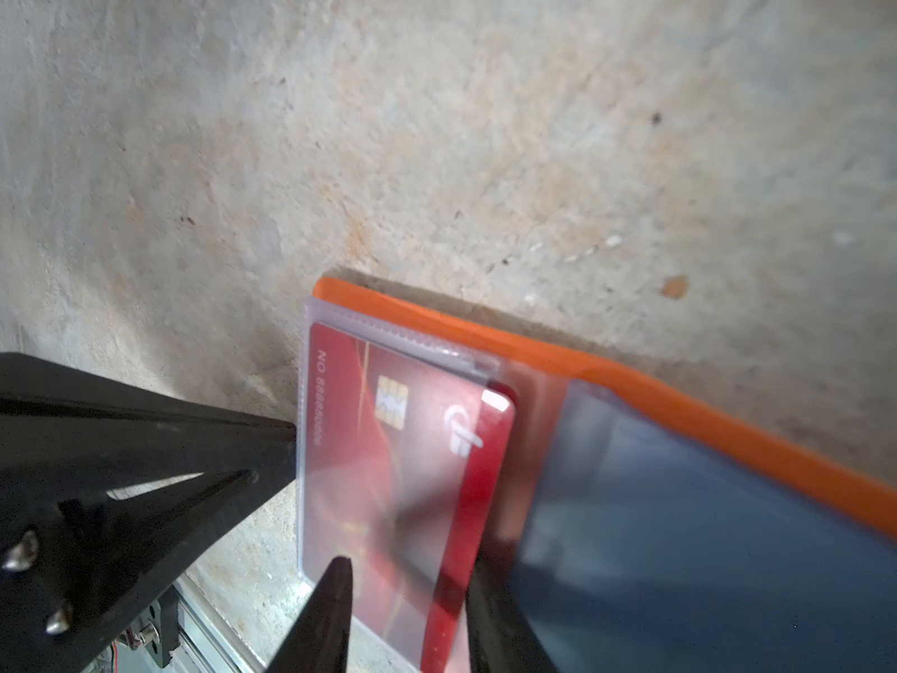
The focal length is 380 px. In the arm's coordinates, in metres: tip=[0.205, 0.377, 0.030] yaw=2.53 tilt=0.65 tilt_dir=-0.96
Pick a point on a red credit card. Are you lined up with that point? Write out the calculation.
Red credit card: pixel (408, 431)
Spot straight below the gripper: (406, 569)
Error right in the picture ≈ 0.001 m
Error up in the picture ≈ 0.036 m
Picture right, in the arm's axes = (cos(yaw), sin(yaw)) = (cos(2.53), sin(2.53)) = (-0.819, 0.574)
Picture up, in the arm's axes = (-sin(yaw), cos(yaw)) = (-0.574, -0.819)
Move = error right · picture right + error up · picture up = 0.001 · (-0.819, 0.574) + 0.036 · (-0.574, -0.819) = (-0.021, -0.029) m
Goal = tip + move = (0.205, 0.377) + (-0.021, -0.029) = (0.184, 0.348) m
Distance to move = √((-0.021)² + (-0.029)²) = 0.036 m
Lined up (within 0.02 m)? 0.036 ≥ 0.02, so no
